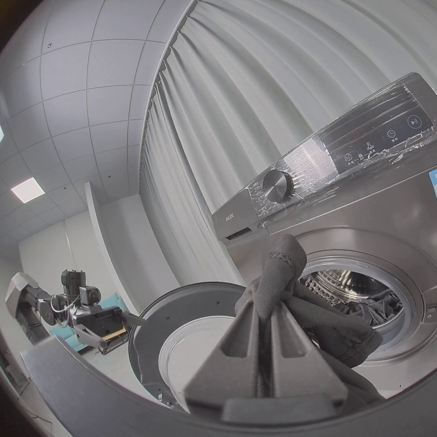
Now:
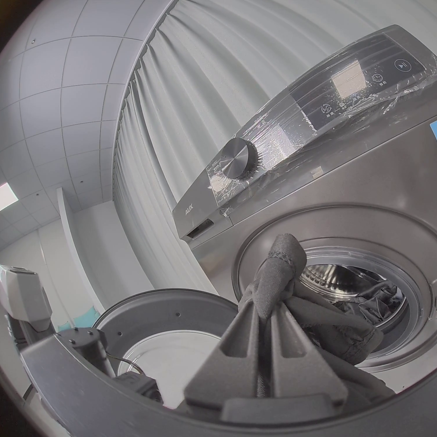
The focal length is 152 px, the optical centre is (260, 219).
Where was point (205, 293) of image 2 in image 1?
[240, 287]
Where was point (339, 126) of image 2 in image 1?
[356, 173]
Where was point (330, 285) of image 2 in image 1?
[345, 286]
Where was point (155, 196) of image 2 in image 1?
[184, 194]
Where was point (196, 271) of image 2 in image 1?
[221, 265]
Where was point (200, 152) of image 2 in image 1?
[229, 155]
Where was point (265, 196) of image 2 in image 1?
[297, 216]
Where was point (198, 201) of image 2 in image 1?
[239, 212]
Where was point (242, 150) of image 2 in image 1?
[281, 179]
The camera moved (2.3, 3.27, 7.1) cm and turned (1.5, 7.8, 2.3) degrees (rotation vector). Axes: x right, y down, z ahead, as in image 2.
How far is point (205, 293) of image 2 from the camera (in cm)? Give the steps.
Match in image 1: (240, 287)
Lens distortion: too large to triangulate
Depth by eye ≈ 30.7 cm
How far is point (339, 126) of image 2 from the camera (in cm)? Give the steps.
Match in image 1: (356, 173)
Lens distortion: too large to triangulate
Depth by eye ≈ 13.3 cm
